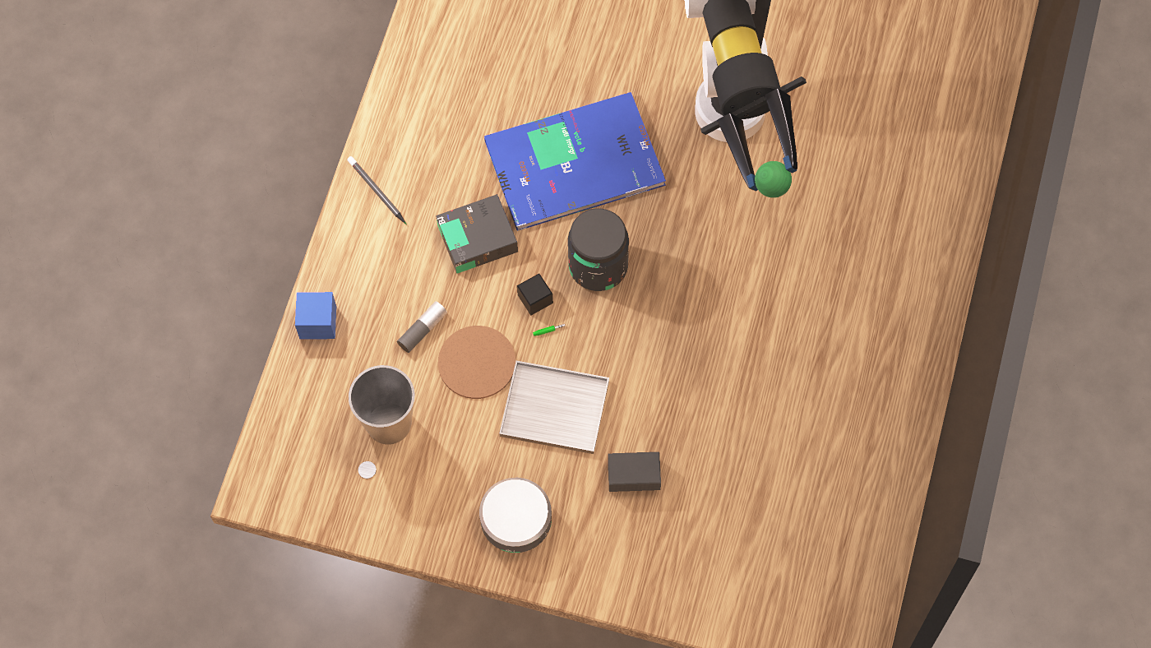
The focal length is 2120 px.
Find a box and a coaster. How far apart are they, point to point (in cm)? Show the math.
Box: pixel (477, 233), depth ≈ 263.6 cm
Coaster: pixel (476, 362), depth ≈ 259.8 cm
Difference across the image ≈ 15.9 cm
Depth difference = 263.6 - 259.8 = 3.8 cm
Straight-line distance = √(difference across the image² + depth difference²) = √(15.9² + 3.8²) = 16.3 cm
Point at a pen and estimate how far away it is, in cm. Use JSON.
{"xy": [376, 188], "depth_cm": 268.8}
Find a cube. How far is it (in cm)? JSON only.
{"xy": [534, 294], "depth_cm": 260.1}
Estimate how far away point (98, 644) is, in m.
3.095
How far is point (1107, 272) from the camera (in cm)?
330.7
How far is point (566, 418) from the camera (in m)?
2.569
